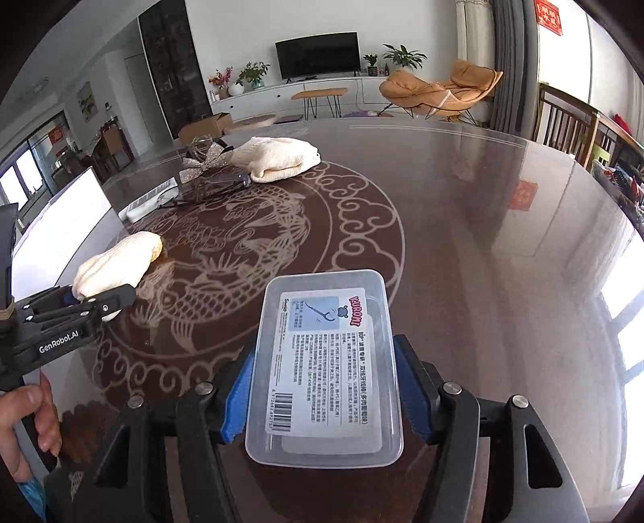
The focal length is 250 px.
- lens-to-pixel <285, 101> distance: 221 cm
- lens-to-pixel <434, 110> distance: 128 cm
- depth order pixel <230, 95> vs pixel <350, 379> - farther: pixel <230, 95>
- viewer distance to pixel <195, 404>: 6 cm
